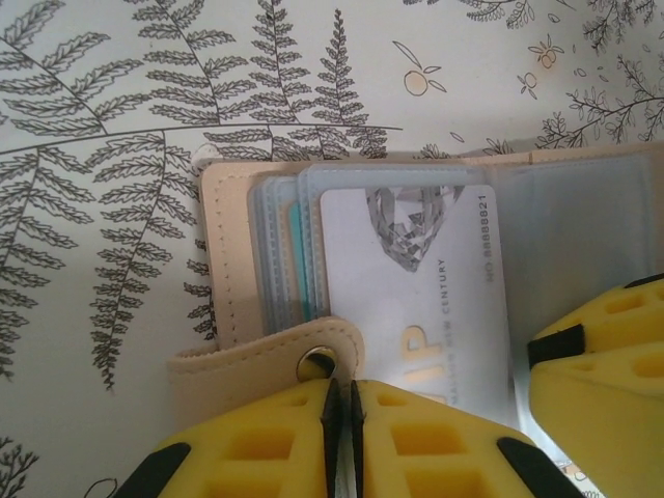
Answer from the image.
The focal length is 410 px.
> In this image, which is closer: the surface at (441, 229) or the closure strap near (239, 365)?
closure strap near (239, 365)
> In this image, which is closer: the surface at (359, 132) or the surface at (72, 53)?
surface at (72, 53)
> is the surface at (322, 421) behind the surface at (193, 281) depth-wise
No
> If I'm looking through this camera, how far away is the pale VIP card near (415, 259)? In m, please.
0.104
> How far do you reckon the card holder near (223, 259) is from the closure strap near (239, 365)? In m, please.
0.024
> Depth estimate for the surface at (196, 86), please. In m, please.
0.095
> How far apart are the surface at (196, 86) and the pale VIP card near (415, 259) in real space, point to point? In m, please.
0.068
